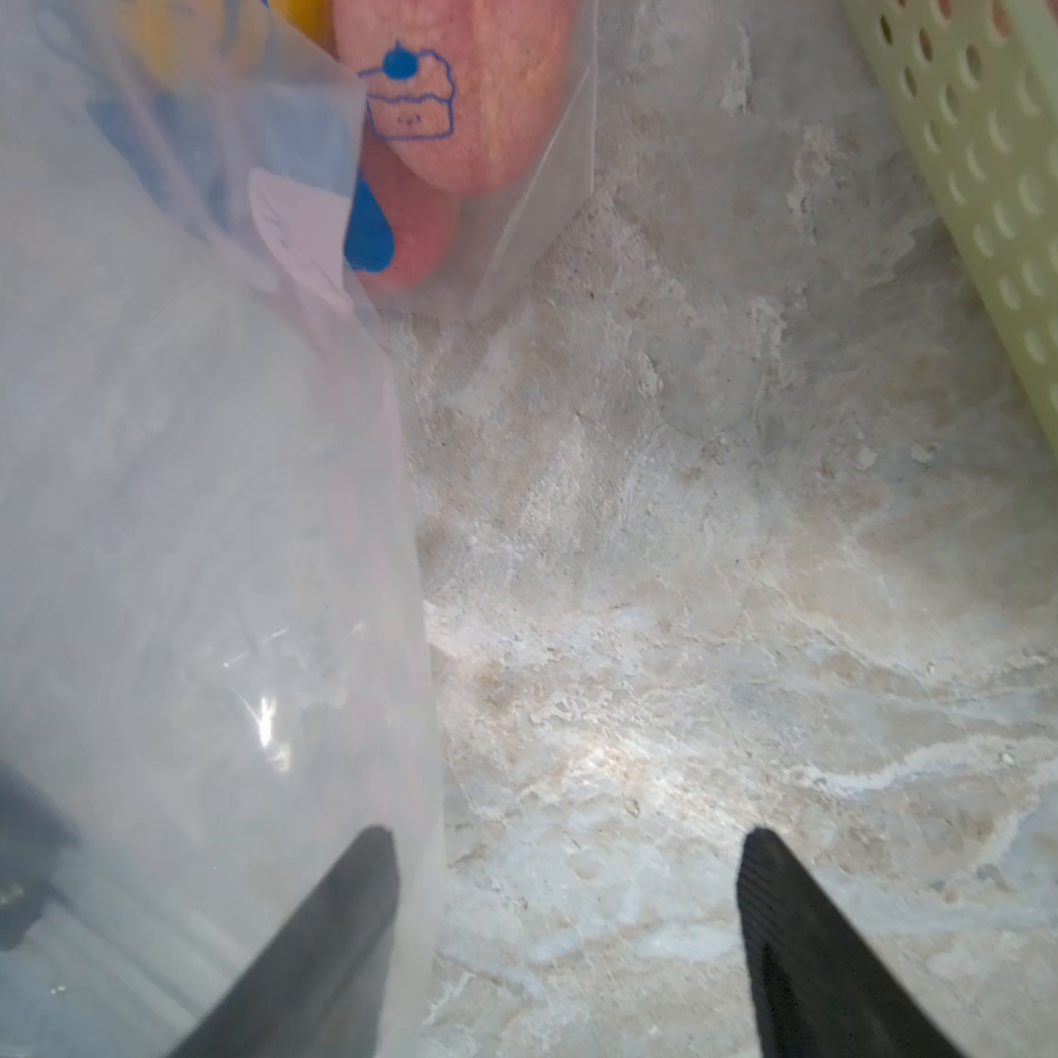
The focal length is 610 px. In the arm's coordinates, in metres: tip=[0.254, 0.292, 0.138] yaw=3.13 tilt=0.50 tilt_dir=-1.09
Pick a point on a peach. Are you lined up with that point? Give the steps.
Peach: at (458, 48)
Going straight down, the gripper lands at: (666, 661)
Error right in the image ≈ -0.044 m
Error up in the image ≈ 0.157 m
Image right, in the arm's axes = (cos(yaw), sin(yaw)) = (cos(3.13), sin(3.13)) = (-1.000, 0.012)
Image up, in the arm's axes = (-sin(yaw), cos(yaw)) = (-0.012, -1.000)
Move = error right × image right + error up × image up = -0.044 × (-1.000, 0.012) + 0.157 × (-0.012, -1.000) = (0.042, -0.158) m
Target = tip + move = (0.254, 0.292) + (0.042, -0.158) = (0.296, 0.134) m
Length of the move = √(0.042² + (-0.158)²) = 0.163 m
Lined up (within 0.02 m)? 0.163 ≥ 0.02, so no
